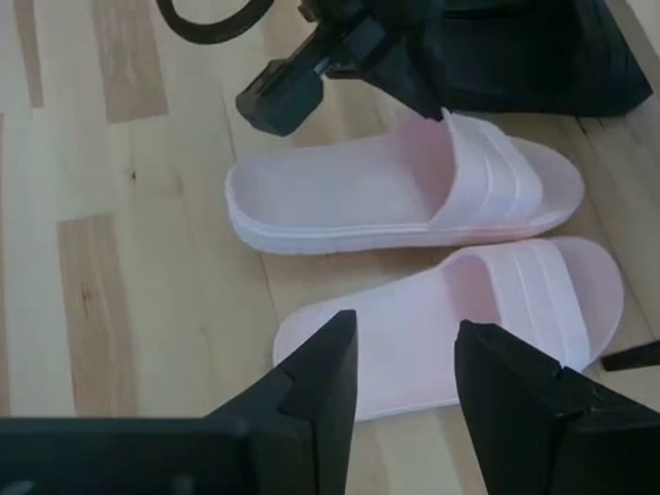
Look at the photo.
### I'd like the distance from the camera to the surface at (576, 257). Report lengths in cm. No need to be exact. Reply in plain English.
The z-distance from the camera to the surface at (576, 257) is 31cm.

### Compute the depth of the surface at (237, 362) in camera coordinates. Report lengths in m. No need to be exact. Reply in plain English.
The estimated depth of the surface at (237, 362) from the camera is 0.30m.

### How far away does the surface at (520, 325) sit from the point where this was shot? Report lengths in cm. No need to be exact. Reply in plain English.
Looking through the camera, the surface at (520, 325) is about 26cm away.

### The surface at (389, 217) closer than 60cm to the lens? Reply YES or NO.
YES

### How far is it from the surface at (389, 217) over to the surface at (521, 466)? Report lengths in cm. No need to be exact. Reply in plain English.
The actual distance between the surface at (389, 217) and the surface at (521, 466) is close to 27cm.

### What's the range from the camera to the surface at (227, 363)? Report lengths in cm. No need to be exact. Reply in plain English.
From where the picture was taken, the surface at (227, 363) is about 30cm away.

